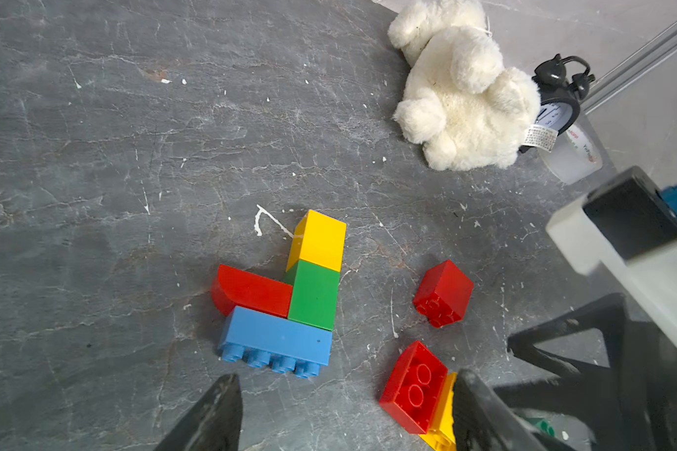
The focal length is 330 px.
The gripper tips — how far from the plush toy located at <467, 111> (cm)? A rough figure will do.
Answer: Around 34 cm
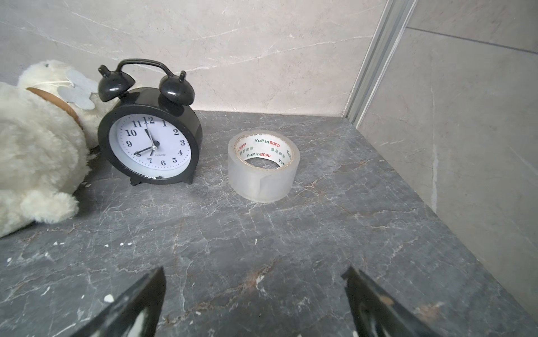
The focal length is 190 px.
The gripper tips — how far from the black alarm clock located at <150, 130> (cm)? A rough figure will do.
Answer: Around 19 cm
